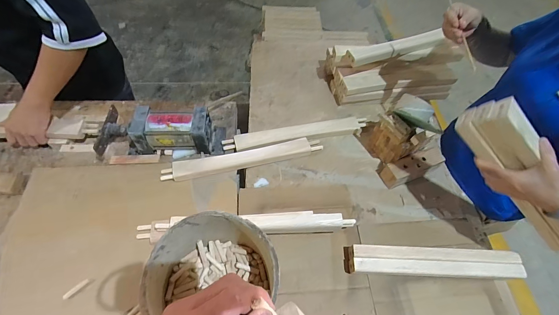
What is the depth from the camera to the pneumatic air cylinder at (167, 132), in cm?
75.0
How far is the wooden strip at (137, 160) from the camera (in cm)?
74.7
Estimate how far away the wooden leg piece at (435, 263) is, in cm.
61.7
